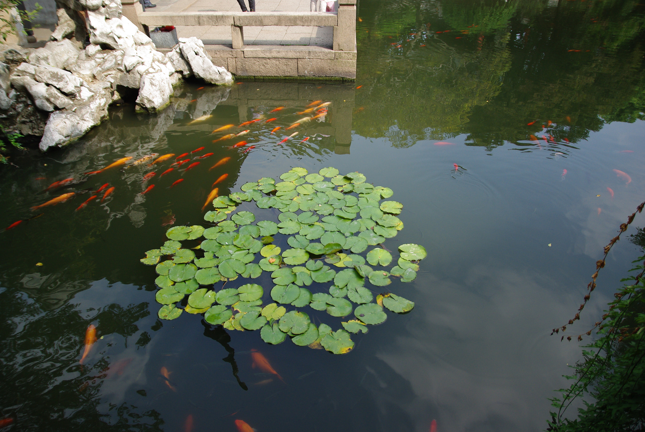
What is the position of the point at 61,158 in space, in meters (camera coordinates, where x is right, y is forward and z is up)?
(-3.32, 4.62, 0.73)

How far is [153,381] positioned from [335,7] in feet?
24.2

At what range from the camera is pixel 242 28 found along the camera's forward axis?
247 inches

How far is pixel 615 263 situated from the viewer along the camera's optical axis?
319 centimetres

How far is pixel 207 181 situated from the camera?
4.21 meters

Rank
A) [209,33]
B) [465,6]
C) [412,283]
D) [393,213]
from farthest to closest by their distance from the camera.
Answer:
1. [465,6]
2. [209,33]
3. [393,213]
4. [412,283]

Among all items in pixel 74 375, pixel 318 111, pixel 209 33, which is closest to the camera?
pixel 74 375

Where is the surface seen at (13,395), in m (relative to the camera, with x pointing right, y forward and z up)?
(-1.97, 2.31, -1.14)

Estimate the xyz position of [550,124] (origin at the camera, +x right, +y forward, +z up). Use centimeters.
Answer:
(331, 525, 132)

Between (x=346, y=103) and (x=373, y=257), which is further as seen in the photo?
(x=346, y=103)

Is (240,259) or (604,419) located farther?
(240,259)

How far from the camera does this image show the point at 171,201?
12.9 feet

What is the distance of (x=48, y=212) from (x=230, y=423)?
3.08 m

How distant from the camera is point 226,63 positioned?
6.52 metres

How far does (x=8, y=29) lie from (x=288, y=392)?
6.82 metres

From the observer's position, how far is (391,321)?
2.72 metres

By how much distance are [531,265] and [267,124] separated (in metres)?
3.89

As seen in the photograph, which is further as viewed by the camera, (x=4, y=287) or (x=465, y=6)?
(x=465, y=6)

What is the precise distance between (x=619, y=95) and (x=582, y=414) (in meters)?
6.25

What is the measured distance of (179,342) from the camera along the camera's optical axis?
103 inches

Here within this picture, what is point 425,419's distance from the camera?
2209 mm

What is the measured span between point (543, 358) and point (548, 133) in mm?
3708

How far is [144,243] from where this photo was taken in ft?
11.2
